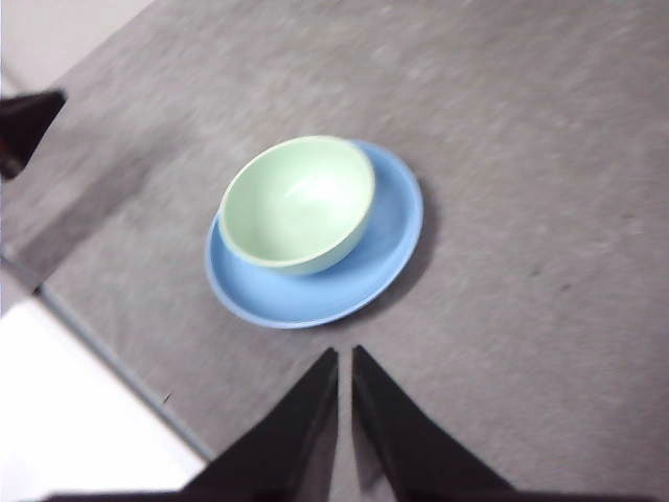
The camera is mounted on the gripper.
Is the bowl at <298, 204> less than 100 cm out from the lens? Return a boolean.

True

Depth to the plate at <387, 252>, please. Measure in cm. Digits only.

40.5

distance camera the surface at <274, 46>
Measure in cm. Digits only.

62.6

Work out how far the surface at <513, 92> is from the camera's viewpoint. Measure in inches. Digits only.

18.9

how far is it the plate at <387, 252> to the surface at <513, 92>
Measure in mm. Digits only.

223

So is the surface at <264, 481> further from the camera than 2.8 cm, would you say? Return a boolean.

True

